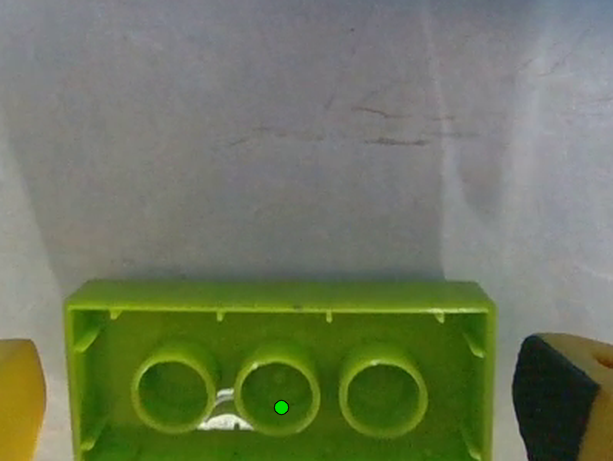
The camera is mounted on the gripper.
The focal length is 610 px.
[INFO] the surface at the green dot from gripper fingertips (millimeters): 6
